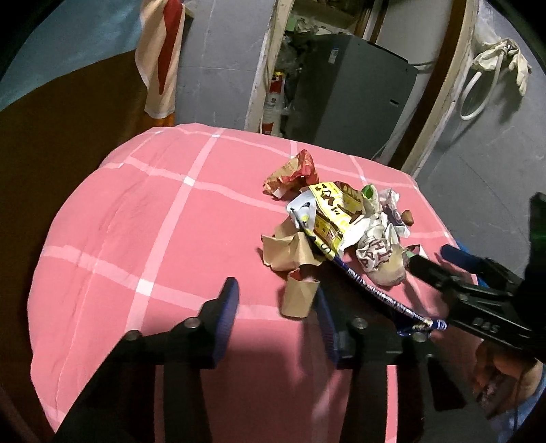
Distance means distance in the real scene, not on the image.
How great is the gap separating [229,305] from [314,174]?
142 millimetres

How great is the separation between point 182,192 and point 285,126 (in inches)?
57.61

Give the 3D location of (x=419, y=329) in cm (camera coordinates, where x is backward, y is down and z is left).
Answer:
(-9.0, 5.8, -8.4)

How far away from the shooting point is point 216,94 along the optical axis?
19.31 inches

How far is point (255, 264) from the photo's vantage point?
14.0cm

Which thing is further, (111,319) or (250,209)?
(250,209)

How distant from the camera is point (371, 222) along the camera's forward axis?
165 millimetres

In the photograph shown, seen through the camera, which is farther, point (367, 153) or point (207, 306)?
point (367, 153)

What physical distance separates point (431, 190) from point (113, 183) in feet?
3.59

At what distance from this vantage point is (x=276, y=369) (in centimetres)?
9.5

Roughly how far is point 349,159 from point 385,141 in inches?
39.28

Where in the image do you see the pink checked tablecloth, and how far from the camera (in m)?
(163, 218), 0.139 m

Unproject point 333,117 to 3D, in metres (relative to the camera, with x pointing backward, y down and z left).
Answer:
(-0.918, -0.566, -0.296)

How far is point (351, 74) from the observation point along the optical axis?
737mm

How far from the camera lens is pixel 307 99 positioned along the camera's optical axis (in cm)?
105.8

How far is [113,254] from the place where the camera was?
104 mm

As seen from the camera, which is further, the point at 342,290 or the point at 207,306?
the point at 342,290

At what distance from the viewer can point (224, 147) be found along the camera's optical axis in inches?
8.92
